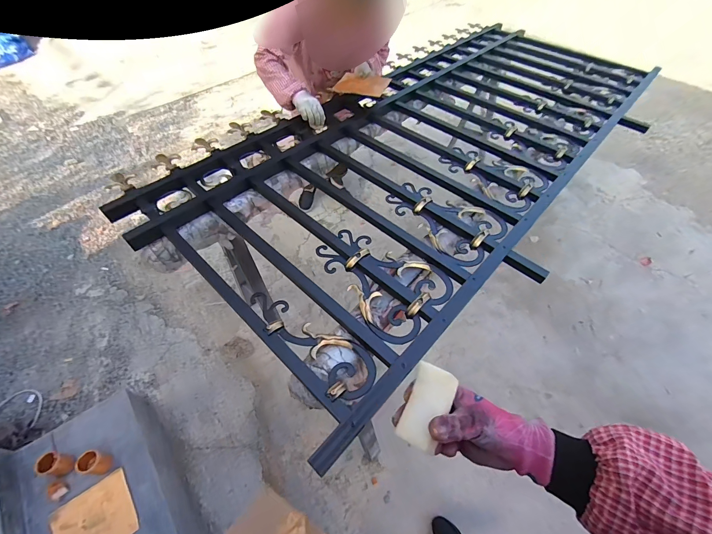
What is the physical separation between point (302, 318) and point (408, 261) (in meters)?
0.834

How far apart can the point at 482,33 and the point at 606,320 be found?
1538 millimetres

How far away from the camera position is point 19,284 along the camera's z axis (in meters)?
1.443

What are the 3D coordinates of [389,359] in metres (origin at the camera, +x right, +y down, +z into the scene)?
(0.064, 0.174, 0.589)

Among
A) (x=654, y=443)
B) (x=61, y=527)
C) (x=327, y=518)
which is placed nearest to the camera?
(x=654, y=443)

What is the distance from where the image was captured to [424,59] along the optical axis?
1.425m

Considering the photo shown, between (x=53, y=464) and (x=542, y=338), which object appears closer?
(x=53, y=464)

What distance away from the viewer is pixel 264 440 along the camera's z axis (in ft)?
3.714

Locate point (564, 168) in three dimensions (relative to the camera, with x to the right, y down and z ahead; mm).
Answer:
(648, -307, 969)

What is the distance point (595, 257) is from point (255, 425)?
5.893ft

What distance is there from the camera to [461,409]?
1.098 ft

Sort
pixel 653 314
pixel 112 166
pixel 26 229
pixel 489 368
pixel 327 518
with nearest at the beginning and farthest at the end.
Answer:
1. pixel 327 518
2. pixel 489 368
3. pixel 653 314
4. pixel 26 229
5. pixel 112 166

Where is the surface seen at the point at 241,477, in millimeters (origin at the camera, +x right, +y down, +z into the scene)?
(-390, 715, 1061)

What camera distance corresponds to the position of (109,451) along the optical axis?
0.939m

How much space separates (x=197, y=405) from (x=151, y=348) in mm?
324

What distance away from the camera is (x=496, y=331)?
1.409m

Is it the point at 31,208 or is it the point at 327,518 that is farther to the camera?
the point at 31,208

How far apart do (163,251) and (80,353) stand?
895 mm

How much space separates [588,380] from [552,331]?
0.225m

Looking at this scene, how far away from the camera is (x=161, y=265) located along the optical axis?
2.597 feet

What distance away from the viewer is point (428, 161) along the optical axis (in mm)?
1038

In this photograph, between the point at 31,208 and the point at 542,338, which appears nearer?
the point at 542,338

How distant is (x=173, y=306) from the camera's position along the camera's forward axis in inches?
56.15
